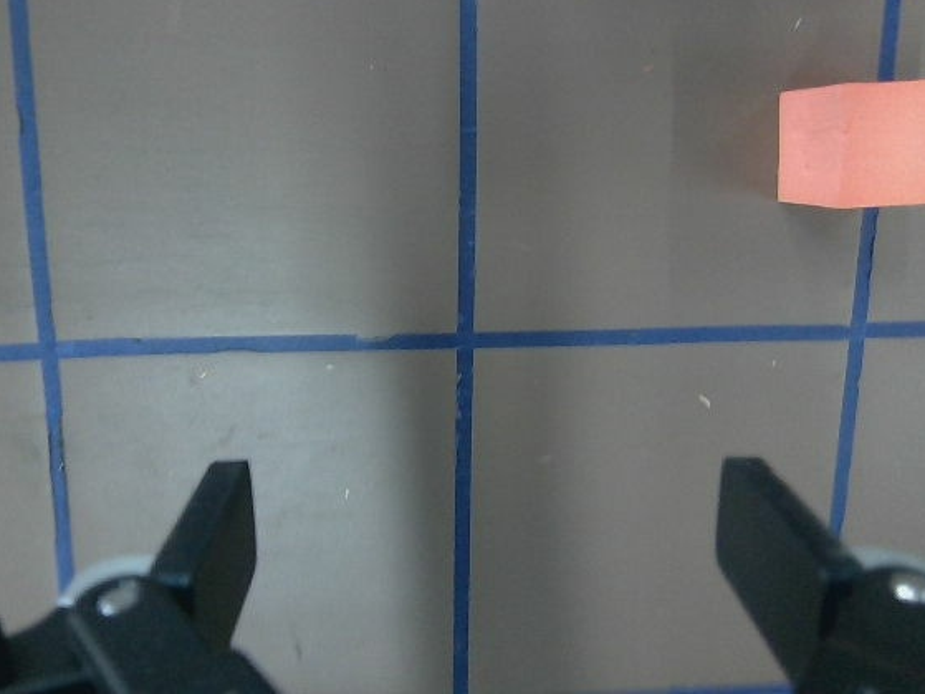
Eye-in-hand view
Determine the axial distance between the fingertips and the orange block.

The fingertips would draw even with the orange block after a forward move of 25.3 centimeters.

Give me the in-plane correction for aiming the gripper at the orange block.

Depth aside, aligning with the orange block needs a move of 20.2 centimeters to the right and 6.4 centimeters up.

